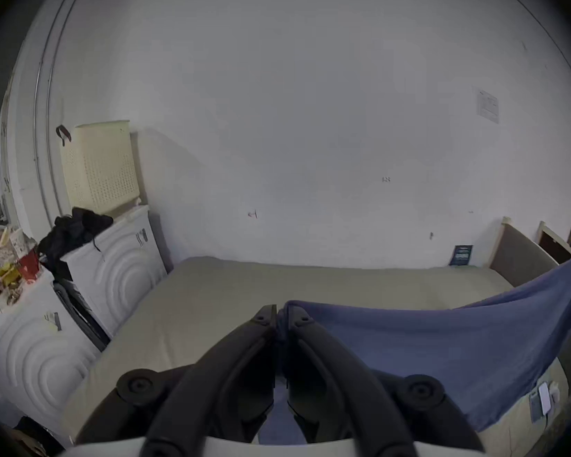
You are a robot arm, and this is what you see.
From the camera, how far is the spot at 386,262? Maybe 98.6 cm.
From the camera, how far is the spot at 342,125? Maybe 74.7 cm.
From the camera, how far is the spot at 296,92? Maybe 70.9 cm.
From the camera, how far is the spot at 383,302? Maybe 74.4 cm.
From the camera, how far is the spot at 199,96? Maybe 74.7 cm.
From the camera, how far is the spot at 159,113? Maybe 79.4 cm.
